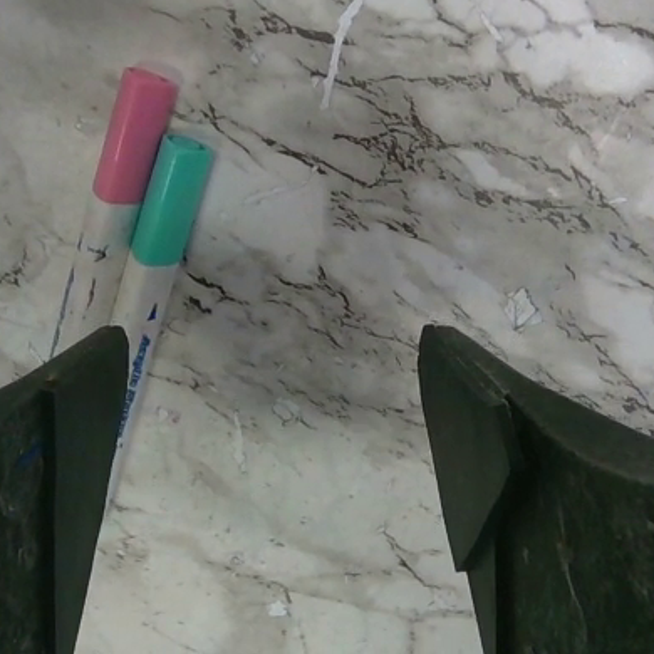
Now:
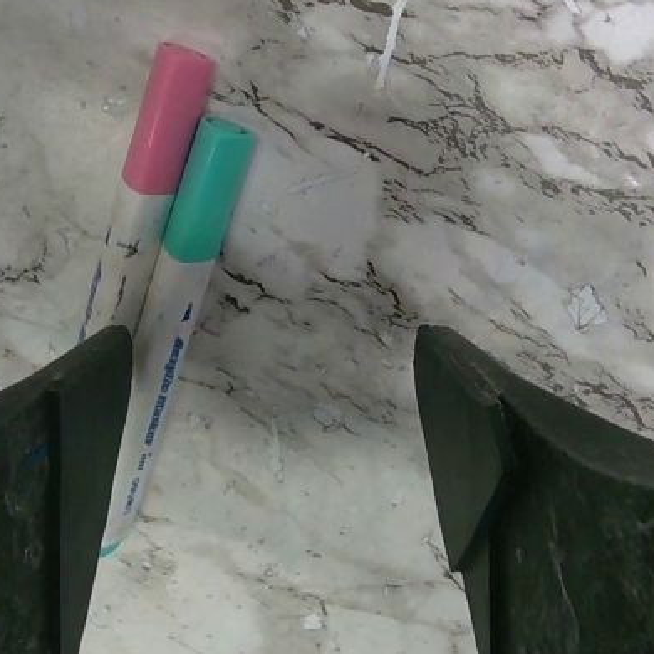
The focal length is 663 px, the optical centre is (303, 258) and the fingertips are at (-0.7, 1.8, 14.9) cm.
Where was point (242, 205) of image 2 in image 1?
[203, 214]
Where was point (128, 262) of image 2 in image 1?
[97, 266]
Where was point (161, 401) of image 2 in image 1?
[130, 395]
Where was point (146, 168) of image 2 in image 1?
[113, 180]
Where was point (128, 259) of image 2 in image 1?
[97, 262]
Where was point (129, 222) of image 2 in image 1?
[99, 229]
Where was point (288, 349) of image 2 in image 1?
[247, 347]
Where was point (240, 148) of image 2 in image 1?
[200, 162]
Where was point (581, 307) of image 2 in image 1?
[516, 309]
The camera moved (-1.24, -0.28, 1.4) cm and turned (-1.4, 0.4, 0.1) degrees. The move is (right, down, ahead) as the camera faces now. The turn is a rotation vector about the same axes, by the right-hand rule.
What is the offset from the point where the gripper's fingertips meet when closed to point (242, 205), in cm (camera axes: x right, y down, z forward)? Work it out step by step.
Same point in image 1: (203, 214)
Lens distortion: small
Without the rotation = (203, 214) rotated by (1.4, -0.4, -0.1) degrees = (198, 198)
Disparity in x = 198 - 242 = -44 px
Pixels from centre = 198 - 303 = -105 px
Depth = (focal length × move right - pixels from centre × move ahead) / disparity = (663 × (-1.24) - (-105) × 1.4) / (-44) = (-822.12 - (-147)) / (-44) = -675.12 / (-44) = 15.3 cm
Right of the camera = (x - centre x) × depth / focal length = (242 - 303) × 15.3 / 663 = -1.4 cm
Down from the camera = (y - centre y) × depth / focal length = (205 - 258) × 15.3 / 663 = -1.2 cm
From the fingertips = (right, down, depth) - fingertips = (-1.4, -1.2, 15.3) - (-0.7, 1.8, 14.9) = (-0.7, -3.0, 0.4) cm
If I closed now, would that point be between the fingertips? no
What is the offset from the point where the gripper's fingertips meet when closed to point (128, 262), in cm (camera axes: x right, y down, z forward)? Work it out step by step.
Same point in image 1: (97, 266)
Lens distortion: small
Without the rotation = (97, 266) rotated by (1.4, -0.4, -0.1) degrees = (92, 250)
Disparity in x = 92 - 128 = -36 px
Pixels from centre = 92 - 303 = -211 px
Depth = (focal length × move right - pixels from centre × move ahead) / disparity = (663 × (-1.24) - (-211) × 1.4) / (-36) = (-822.12 - (-295.4)) / (-36) = -526.72 / (-36) = 14.6 cm
Right of the camera = (x - centre x) × depth / focal length = (128 - 303) × 14.6 / 663 = -3.9 cm
Down from the camera = (y - centre y) × depth / focal length = (262 - 258) × 14.6 / 663 = 0.1 cm
From the fingertips = (right, down, depth) - fingertips = (-3.9, 0.1, 14.6) - (-0.7, 1.8, 14.9) = (-3.2, -1.7, -0.3) cm
If I closed now, would that point be between the fingertips? maybe
